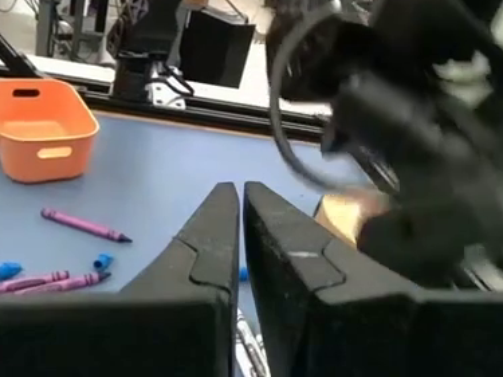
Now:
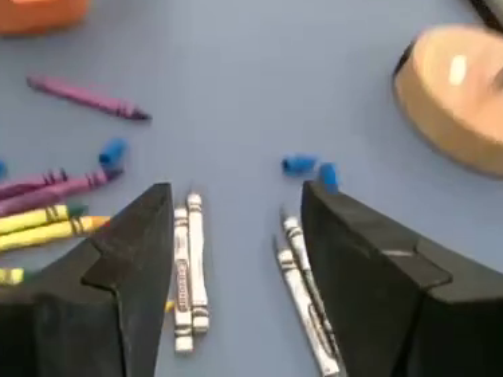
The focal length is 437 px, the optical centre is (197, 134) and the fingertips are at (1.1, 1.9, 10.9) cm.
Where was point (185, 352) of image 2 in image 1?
out of view
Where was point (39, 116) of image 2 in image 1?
[49, 235]
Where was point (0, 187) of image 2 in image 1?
[19, 280]
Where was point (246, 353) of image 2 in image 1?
out of view
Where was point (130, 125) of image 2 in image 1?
[117, 245]
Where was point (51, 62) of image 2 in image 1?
[59, 201]
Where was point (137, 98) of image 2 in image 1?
[122, 227]
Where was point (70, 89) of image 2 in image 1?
[72, 219]
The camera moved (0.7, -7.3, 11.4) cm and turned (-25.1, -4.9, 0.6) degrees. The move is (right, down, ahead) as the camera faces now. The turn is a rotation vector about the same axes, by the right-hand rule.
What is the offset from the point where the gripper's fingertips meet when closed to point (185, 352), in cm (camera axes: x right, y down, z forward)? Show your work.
Same point in image 1: out of view, so can't triangulate
Depth by eye ≈ 21.9 cm
Right of the camera = (x − centre x) × depth ÷ focal length = (185 − 197) × 21.9 ÷ 437 = -0.6 cm
Down from the camera = (y − centre y) × depth ÷ focal length = (352 − 134) × 21.9 ÷ 437 = 10.9 cm
From the fingertips = (right, down, depth) − fingertips = (-0.6, 10.9, 21.9) − (1.1, 1.9, 10.9) = (-1.7, 9.0, 11.0) cm
Between the fingers? no
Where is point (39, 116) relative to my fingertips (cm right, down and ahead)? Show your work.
Same point in image 1: (49, 235)
Lens distortion: small
Without the rotation = (49, 235) rotated by (25.1, 4.9, -0.6) degrees = (91, 42)
Parallax in y = 42 − 116 = -74 px
Pixels from centre = 42 − 134 = -92 px
Depth = (focal length × move down − pixels from centre × move ahead) ÷ parallax = (437 × (-7.3) − (-92) × 11.4) ÷ (-74) = (-3190.1 − (-1048.8)) ÷ (-74) = -2141.3 ÷ (-74) = 28.9 cm
Right of the camera = (x − centre x) × depth ÷ focal length = (39 − 197) × 28.9 ÷ 437 = -10.4 cm
Down from the camera = (y − centre y) × depth ÷ focal length = (116 − 134) × 28.9 ÷ 437 = -1.2 cm
From the fingertips = (right, down, depth) − fingertips = (-10.4, -1.2, 28.9) − (1.1, 1.9, 10.9) = (-11.5, -3.1, 18.0) cm
Between the fingers? no
